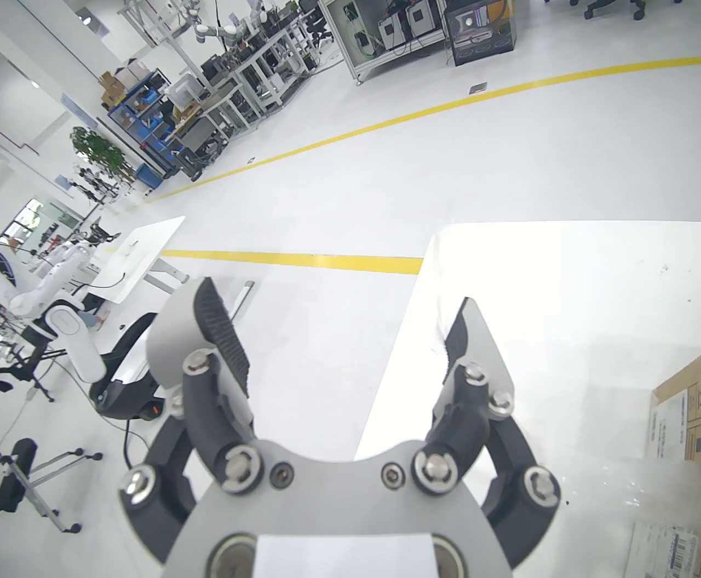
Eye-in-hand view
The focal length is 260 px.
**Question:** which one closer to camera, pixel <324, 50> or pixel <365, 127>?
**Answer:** Pixel <365, 127>

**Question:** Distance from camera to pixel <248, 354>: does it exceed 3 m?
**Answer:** No

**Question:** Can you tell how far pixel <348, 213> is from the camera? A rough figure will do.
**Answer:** 1.8 m

